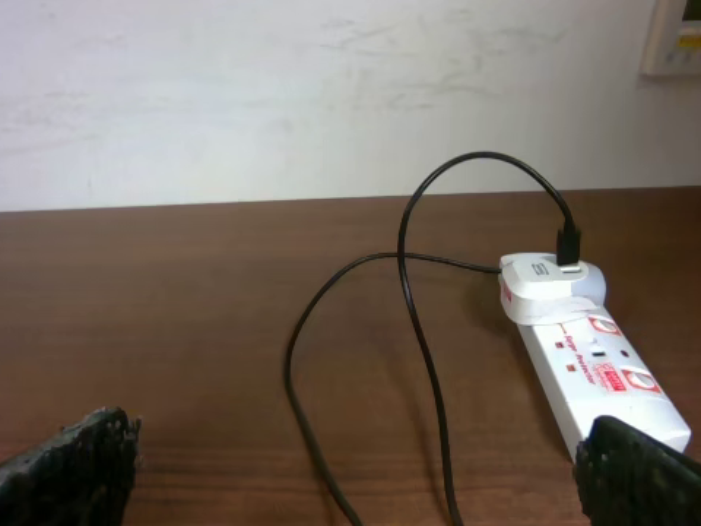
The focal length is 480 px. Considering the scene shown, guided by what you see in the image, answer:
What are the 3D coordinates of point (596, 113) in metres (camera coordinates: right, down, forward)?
(0.299, -0.182, 0.565)

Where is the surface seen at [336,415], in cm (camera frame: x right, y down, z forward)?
(-0.9, 10.1, 31.3)

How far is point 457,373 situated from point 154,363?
0.231 meters

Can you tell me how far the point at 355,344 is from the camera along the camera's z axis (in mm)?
374

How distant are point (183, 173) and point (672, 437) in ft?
1.872

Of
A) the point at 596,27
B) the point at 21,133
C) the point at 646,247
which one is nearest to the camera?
the point at 646,247

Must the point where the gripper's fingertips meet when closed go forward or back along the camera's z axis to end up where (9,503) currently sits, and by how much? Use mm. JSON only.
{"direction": "back", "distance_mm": 31}

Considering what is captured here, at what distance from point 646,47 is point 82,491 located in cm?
65.2

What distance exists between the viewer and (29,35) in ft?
1.750

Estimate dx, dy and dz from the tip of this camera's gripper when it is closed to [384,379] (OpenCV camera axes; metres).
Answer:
(0.022, 0.049, 0.245)

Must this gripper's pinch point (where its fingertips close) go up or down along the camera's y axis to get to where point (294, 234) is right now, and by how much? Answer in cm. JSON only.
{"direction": "up", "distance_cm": 6.7}

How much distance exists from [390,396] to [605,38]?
0.477 meters

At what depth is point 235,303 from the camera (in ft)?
1.417

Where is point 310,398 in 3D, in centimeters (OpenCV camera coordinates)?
(-2.7, 9.3, 32.7)

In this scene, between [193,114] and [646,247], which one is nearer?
[646,247]

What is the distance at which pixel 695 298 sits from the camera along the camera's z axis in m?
0.399

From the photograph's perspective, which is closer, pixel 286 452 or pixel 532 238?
pixel 286 452

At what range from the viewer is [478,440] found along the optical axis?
289 millimetres

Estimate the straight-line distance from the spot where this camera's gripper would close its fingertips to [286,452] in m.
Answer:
0.215

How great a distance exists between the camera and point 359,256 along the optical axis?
0.494 m

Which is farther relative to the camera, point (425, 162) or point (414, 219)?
point (425, 162)

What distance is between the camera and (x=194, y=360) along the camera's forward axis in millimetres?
370

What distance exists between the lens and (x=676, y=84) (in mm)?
546

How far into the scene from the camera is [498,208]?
575mm

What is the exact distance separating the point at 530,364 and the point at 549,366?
0.038 meters

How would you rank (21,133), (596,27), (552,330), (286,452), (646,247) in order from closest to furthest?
(286,452)
(552,330)
(646,247)
(596,27)
(21,133)
